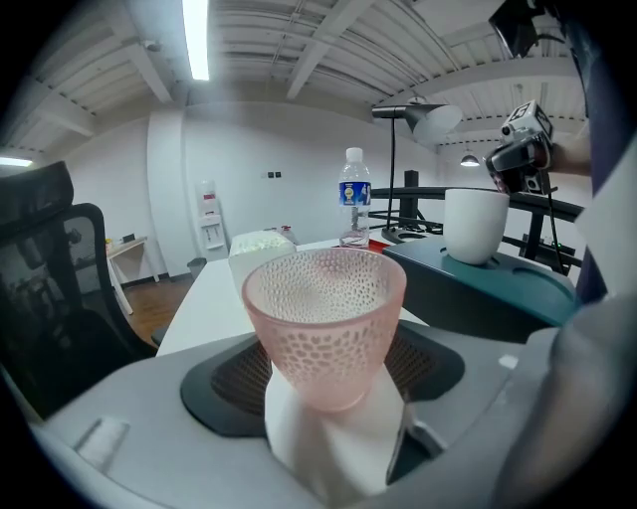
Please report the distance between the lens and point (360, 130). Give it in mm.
Roughly 2533 mm.
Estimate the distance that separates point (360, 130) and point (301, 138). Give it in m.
Roughly 1.311 m.
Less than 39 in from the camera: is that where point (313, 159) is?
No.
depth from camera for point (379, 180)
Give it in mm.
Roughly 2996 mm.
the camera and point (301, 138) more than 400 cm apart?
No.
